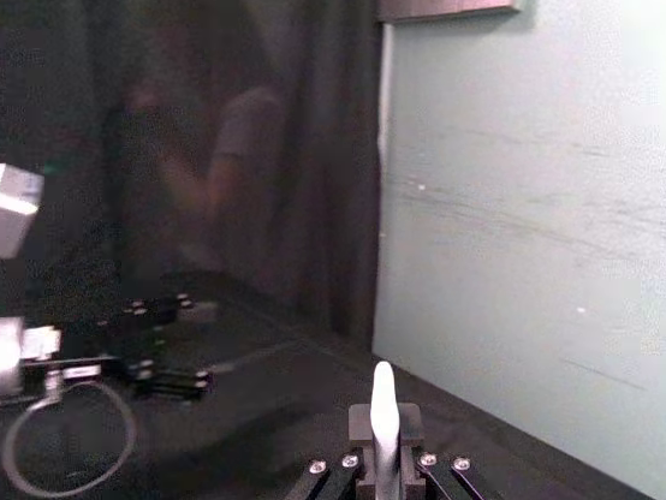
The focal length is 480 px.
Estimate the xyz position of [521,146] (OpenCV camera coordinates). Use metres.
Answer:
(0.302, -0.167, 0.742)

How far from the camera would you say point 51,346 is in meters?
0.37

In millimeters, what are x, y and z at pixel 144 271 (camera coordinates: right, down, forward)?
(-339, 38, 867)

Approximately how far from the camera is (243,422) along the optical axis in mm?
488

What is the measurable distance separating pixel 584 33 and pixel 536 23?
7.5 centimetres

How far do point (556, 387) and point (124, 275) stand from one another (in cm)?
76.1

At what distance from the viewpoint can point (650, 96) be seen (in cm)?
60.5

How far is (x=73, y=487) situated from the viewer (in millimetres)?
405

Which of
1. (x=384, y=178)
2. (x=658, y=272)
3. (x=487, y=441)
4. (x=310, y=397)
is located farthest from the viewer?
(x=384, y=178)

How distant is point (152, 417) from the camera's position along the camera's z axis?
1.618 ft

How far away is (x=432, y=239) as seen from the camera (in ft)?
2.95

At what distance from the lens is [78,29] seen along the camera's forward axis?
2.234 feet

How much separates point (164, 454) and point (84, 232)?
0.47 meters

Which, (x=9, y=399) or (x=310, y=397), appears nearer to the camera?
(x=9, y=399)

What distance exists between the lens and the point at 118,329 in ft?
1.32

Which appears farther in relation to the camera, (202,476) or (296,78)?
(296,78)

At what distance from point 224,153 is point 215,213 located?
0.374ft

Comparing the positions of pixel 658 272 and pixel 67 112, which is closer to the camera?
pixel 658 272

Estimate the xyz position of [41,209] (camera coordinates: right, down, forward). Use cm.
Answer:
(-44.5, -6.2, 73.5)

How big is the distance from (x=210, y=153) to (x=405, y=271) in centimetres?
43.8

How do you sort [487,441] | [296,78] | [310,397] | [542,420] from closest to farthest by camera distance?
[487,441]
[310,397]
[542,420]
[296,78]

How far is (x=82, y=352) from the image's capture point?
0.37m

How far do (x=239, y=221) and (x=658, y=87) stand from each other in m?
0.70
